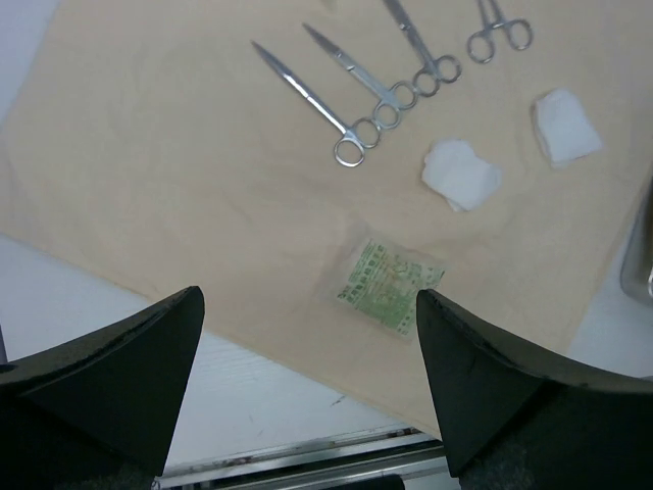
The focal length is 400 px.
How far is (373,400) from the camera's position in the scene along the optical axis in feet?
1.366

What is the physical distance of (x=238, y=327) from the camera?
15.86 inches

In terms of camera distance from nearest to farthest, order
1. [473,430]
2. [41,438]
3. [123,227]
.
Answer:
[41,438] → [473,430] → [123,227]

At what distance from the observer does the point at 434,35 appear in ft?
1.326

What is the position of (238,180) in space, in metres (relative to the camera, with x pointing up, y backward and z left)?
(0.068, -0.396, 0.085)

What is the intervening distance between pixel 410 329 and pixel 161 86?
0.342 metres

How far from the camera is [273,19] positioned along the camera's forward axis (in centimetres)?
39.2

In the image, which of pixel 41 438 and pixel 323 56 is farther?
pixel 323 56

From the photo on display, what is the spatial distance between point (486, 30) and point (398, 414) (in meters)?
0.408

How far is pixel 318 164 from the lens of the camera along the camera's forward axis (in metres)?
0.402

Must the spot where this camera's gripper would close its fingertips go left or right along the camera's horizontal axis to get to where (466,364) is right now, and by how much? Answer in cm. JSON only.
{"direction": "right", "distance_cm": 4.0}

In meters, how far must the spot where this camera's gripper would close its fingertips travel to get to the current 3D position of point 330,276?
0.255

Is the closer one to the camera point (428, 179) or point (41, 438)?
point (41, 438)

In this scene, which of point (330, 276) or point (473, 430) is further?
point (330, 276)

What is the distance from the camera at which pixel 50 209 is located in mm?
382

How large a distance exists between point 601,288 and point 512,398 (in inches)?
17.49

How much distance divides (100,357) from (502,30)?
0.470m

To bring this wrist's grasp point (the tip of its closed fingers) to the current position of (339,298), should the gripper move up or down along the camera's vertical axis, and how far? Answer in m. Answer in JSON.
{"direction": "down", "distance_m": 0.032}

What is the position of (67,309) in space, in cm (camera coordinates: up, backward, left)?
(-5.9, -39.3, 25.3)

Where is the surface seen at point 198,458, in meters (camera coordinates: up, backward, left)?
(-0.215, -0.409, 0.129)

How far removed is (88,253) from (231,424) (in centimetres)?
22.2

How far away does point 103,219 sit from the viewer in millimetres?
387

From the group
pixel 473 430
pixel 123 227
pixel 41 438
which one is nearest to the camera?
pixel 41 438

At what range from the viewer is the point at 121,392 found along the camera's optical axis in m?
0.090

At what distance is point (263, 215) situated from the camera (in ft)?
1.311

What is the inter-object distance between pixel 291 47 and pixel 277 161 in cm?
11.4

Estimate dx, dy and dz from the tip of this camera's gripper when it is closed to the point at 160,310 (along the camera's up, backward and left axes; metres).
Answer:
(-0.001, 0.034, 0.042)
